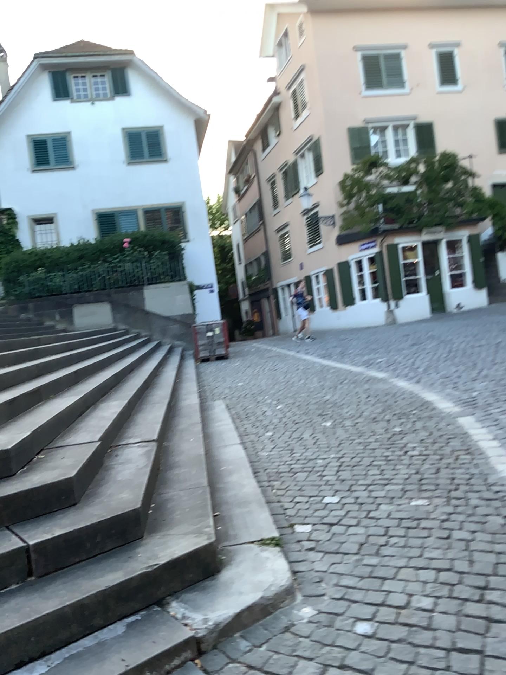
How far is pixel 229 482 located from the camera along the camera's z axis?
375cm

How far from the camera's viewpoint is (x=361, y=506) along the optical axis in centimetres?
323

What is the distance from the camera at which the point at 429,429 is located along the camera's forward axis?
4.66 meters

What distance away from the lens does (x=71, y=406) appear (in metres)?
4.33

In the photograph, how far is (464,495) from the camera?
127 inches

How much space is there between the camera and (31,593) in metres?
2.16

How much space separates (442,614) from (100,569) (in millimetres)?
1360

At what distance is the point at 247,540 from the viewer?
9.02 ft

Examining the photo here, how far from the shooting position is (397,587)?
2320mm

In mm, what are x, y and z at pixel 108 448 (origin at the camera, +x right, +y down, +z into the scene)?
(-935, 768, 3643)

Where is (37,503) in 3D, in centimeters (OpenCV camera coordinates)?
(-102, 82, 266)

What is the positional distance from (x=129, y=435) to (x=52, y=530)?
166cm

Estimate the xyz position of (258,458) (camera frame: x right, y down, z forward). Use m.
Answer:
(0.05, 1.02, 4.43)

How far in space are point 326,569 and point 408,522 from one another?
0.64 metres

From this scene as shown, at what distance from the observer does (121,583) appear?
2199 mm

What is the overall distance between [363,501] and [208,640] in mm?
1511
